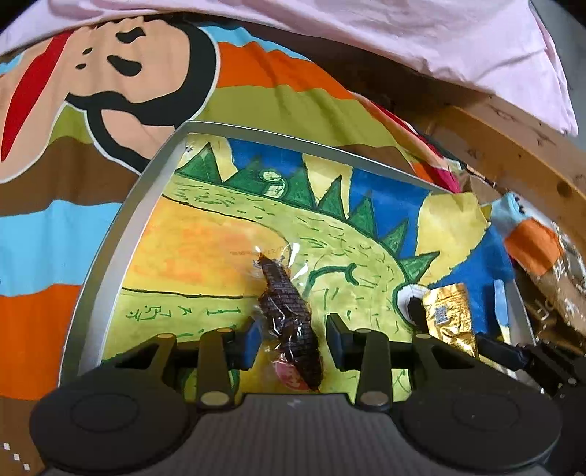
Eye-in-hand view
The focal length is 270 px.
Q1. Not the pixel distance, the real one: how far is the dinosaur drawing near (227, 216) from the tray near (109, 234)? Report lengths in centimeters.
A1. 9.8

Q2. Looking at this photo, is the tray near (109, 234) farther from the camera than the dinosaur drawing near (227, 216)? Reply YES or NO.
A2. NO.

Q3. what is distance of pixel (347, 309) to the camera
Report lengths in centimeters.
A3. 19.6

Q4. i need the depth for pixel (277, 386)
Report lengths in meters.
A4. 0.145

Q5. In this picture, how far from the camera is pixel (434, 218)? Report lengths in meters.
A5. 0.289

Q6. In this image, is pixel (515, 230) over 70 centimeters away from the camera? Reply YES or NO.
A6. NO.

